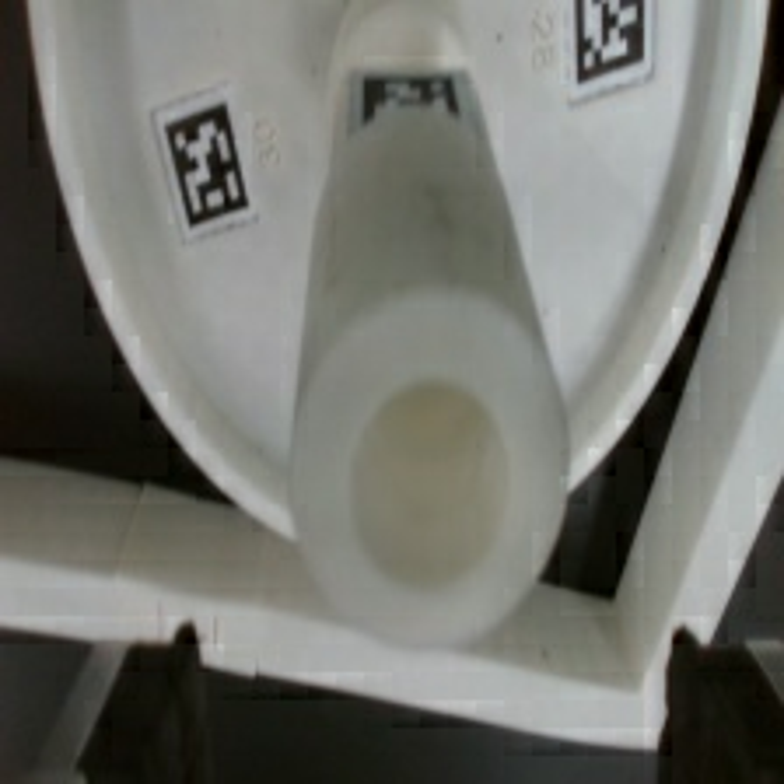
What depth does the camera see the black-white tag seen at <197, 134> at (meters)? 0.171 m
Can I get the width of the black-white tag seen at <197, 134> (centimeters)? 2.4 cm
